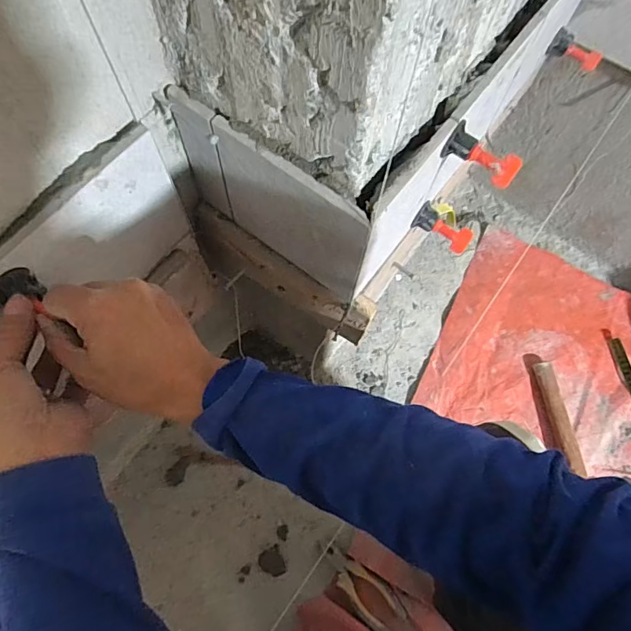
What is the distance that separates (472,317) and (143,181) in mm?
656

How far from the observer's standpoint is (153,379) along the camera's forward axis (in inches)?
11.51

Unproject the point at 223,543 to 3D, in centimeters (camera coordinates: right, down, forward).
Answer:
(-14.5, 36.0, 75.1)

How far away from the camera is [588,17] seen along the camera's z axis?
1.906 feet

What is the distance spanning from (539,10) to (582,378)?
63.2 cm

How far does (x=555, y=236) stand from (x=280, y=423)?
81.9cm

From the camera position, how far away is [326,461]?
285mm

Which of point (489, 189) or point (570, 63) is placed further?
point (489, 189)

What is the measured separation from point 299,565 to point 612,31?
2.757ft

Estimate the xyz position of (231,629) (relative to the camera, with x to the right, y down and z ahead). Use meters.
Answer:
(-0.125, 0.466, 0.706)

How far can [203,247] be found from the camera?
578 mm

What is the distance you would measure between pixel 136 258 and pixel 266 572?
54.0 cm

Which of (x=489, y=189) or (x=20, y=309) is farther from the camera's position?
(x=489, y=189)

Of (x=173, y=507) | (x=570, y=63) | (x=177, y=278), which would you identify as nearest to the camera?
(x=177, y=278)

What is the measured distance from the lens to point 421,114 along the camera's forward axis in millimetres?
364

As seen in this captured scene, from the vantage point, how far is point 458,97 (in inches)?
15.00

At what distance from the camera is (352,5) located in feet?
0.73

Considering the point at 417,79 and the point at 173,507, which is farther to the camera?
the point at 173,507

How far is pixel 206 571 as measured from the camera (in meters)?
0.74

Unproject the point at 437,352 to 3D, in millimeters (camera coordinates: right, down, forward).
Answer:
(219, 67, 854)

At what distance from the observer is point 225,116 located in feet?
1.20

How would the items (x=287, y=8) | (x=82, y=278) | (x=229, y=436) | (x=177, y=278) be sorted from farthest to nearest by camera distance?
(x=177, y=278) > (x=82, y=278) > (x=229, y=436) > (x=287, y=8)

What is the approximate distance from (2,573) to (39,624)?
34mm
